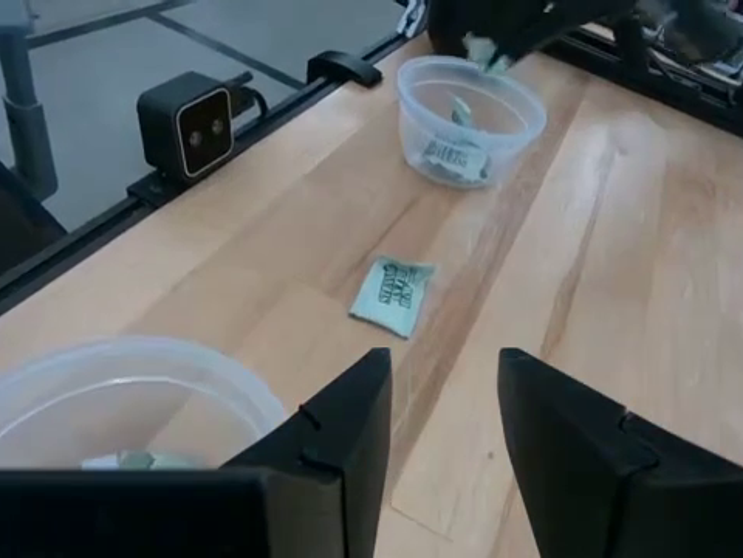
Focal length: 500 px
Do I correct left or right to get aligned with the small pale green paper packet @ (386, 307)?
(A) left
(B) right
A
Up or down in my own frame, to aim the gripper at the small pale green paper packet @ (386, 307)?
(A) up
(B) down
B
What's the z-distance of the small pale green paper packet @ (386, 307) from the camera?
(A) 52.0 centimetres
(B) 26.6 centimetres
B
